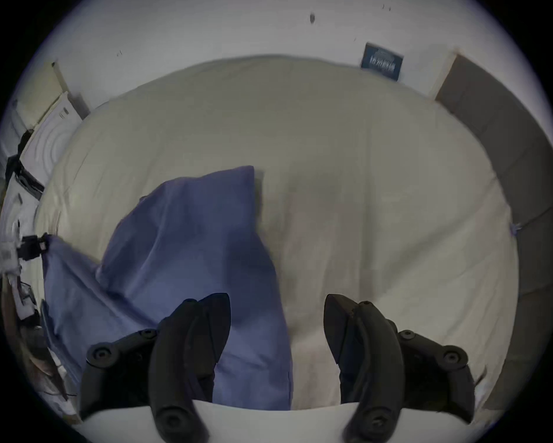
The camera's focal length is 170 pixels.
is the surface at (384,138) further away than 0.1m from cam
Yes.

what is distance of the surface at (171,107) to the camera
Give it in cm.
Approx. 25.1cm.

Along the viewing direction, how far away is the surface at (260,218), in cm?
Approx. 15.0cm.

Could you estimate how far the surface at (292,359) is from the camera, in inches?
Approx. 4.2in.

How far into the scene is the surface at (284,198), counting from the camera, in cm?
Approx. 15.8cm.

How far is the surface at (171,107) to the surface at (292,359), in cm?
Approx. 45.0cm.

